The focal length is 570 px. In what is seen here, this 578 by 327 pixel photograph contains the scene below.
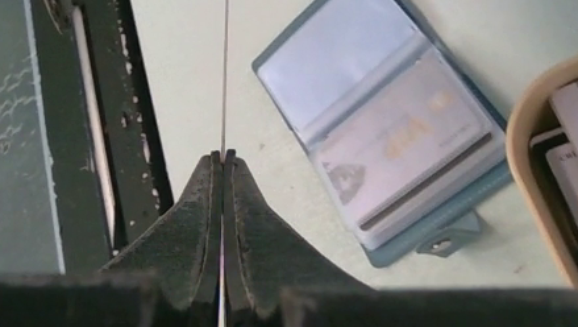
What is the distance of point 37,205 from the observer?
1.674ft

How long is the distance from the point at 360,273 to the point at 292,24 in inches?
6.31

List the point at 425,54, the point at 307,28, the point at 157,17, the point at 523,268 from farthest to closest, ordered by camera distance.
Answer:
the point at 157,17
the point at 307,28
the point at 425,54
the point at 523,268

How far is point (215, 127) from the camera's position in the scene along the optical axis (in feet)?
1.336

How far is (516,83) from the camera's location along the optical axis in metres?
0.301

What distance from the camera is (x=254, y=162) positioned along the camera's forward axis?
0.386 metres

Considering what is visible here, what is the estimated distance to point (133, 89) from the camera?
0.457 m

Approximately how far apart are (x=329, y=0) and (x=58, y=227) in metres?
0.309

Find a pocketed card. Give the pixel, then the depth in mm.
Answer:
[395, 147], 314 mm

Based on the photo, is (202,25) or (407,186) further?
(202,25)

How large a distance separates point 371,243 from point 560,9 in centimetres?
15.3

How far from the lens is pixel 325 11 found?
0.349m

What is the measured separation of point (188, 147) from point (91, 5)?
0.189 metres

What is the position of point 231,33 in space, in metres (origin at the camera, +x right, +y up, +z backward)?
(-0.043, 0.095, -0.406)

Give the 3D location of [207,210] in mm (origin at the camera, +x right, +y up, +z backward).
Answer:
(-15, -8, -105)

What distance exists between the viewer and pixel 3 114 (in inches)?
22.01

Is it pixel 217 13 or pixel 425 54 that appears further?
pixel 217 13

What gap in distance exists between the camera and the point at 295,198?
0.367m
